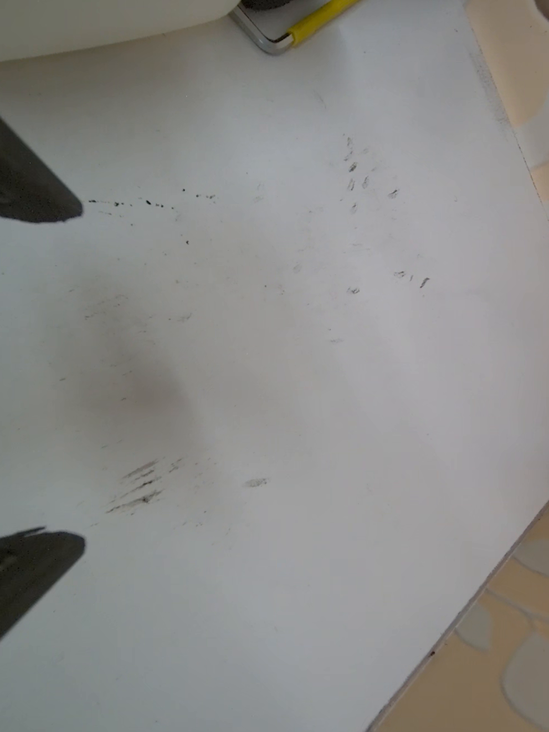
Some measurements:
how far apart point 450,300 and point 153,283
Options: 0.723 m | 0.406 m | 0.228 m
0.228 m
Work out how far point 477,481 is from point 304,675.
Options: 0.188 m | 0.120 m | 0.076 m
0.188 m
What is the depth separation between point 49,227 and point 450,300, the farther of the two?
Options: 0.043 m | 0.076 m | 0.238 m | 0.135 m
0.135 m
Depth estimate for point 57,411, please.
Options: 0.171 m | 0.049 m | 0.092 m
0.171 m
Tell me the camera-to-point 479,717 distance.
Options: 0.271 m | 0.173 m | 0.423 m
0.271 m
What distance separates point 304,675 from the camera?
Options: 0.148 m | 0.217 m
0.217 m
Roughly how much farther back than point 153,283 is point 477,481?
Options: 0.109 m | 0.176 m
0.109 m
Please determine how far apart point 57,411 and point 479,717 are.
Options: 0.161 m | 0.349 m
0.349 m
